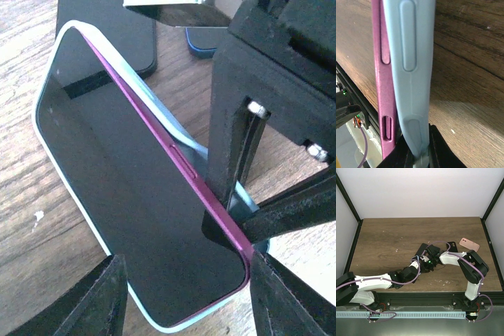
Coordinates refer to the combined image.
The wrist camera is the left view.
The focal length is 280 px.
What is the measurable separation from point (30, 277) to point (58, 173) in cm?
5.9

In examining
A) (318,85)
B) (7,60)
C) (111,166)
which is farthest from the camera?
(7,60)

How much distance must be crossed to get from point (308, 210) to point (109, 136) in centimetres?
9.4

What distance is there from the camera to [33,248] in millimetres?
160

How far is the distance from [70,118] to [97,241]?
0.229 feet

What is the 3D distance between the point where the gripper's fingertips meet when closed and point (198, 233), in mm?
22

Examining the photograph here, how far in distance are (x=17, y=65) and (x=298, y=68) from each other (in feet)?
0.66

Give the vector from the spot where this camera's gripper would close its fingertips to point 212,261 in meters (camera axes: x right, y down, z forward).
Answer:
(0.011, 0.003, 0.017)

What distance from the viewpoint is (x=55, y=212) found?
166 mm

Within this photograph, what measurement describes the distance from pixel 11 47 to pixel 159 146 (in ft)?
0.54

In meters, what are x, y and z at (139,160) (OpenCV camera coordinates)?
(-0.013, -0.003, 0.127)

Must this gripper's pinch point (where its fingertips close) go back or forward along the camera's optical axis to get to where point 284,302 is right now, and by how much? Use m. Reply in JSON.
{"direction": "back", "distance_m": 0.034}

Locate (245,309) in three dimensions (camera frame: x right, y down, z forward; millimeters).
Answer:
(41, 75, 141)

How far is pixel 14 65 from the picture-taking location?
0.665ft

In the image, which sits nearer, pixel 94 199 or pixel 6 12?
pixel 94 199

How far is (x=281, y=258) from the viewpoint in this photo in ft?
0.48

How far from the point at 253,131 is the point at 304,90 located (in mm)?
40

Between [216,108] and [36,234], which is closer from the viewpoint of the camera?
[216,108]

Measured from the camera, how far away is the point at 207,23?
118 mm

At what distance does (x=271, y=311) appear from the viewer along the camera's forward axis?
0.237 ft

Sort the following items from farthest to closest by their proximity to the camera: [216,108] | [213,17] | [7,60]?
1. [7,60]
2. [213,17]
3. [216,108]

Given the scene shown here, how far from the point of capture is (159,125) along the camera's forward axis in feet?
0.39

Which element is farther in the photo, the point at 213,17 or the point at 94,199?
the point at 94,199

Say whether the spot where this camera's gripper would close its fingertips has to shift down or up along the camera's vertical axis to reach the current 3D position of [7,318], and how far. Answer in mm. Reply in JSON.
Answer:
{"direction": "down", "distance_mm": 44}

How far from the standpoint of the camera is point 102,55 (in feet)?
0.41

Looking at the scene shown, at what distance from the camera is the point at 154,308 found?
13.3 centimetres

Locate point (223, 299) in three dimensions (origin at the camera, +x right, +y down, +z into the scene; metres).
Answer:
(0.023, 0.054, 0.110)
